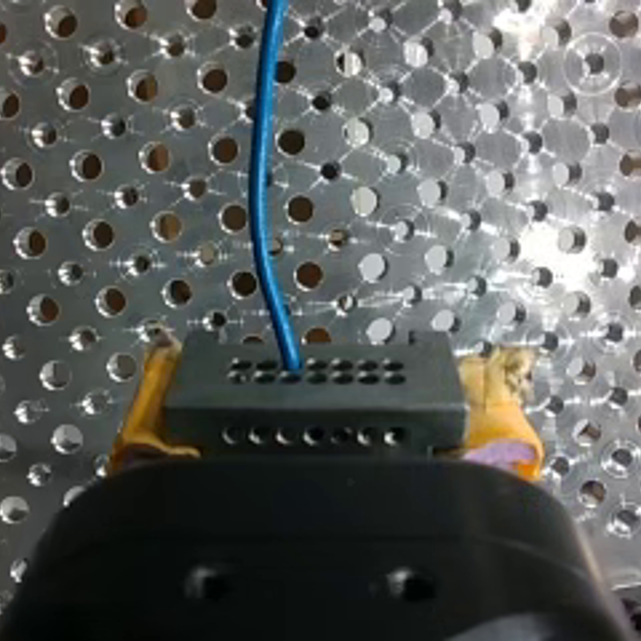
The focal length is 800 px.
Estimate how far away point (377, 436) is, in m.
0.11
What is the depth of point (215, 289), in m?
0.26
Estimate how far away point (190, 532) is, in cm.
7.8
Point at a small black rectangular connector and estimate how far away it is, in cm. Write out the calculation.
Pixel: (372, 401)
Endpoints: (169, 392), (460, 392)
Size in the image = 460 - 169 = 291 px
True size ≈ 4.0 cm
Distance from the camera = focal length × true size / size in the image = 800 × 4.0 / 291 = 11.0 cm
